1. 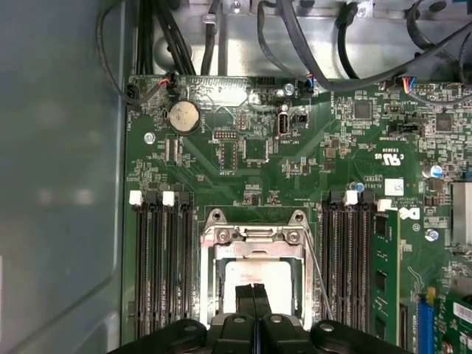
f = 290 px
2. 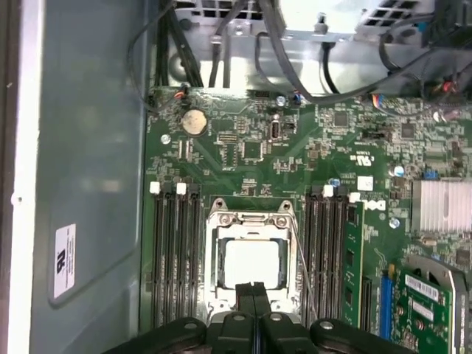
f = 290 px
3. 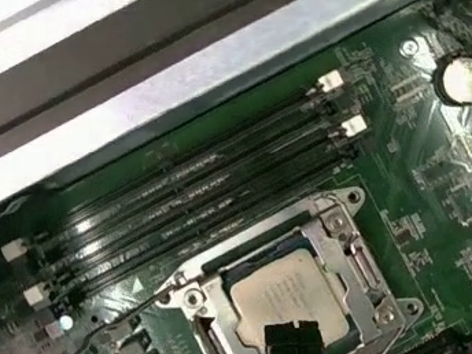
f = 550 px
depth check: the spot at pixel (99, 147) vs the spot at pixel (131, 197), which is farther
spot at pixel (131, 197)
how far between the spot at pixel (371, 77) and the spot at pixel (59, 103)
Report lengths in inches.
6.8
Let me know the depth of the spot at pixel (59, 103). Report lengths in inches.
3.5
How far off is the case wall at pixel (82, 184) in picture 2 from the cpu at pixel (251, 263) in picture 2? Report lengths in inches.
5.6
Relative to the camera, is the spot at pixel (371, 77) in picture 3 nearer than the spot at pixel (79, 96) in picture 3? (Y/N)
N.
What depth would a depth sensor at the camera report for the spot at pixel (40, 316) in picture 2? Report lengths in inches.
4.5
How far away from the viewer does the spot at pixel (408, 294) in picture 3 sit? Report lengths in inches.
9.5
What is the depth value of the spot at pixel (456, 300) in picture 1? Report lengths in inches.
6.7
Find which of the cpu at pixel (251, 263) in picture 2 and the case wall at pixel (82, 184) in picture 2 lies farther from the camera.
cpu
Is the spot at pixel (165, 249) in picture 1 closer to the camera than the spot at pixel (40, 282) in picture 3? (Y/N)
Y.
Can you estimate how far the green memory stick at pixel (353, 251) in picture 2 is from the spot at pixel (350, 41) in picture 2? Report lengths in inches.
7.2
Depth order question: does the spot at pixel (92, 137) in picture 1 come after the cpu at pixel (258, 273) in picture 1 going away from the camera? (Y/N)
N.
